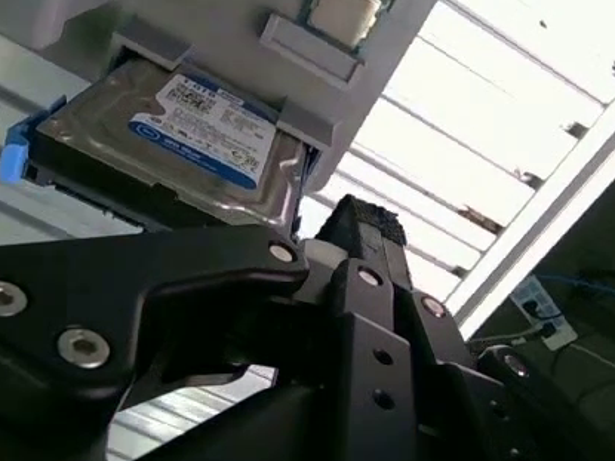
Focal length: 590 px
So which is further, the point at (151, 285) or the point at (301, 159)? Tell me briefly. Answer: The point at (301, 159).
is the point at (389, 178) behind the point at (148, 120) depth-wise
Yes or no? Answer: Yes.
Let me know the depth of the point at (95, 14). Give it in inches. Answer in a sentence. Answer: I'd estimate 13.4 inches.
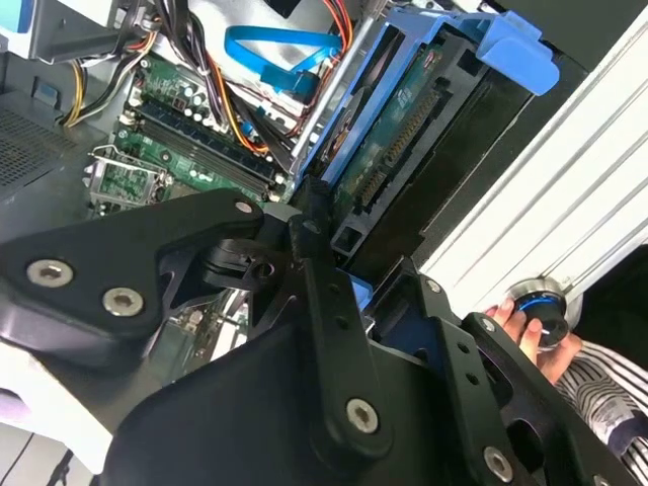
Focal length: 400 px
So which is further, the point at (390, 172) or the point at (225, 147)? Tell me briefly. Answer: The point at (225, 147).
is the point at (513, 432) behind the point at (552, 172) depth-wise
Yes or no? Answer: No.
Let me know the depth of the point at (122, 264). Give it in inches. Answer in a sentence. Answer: I'd estimate 2.8 inches.
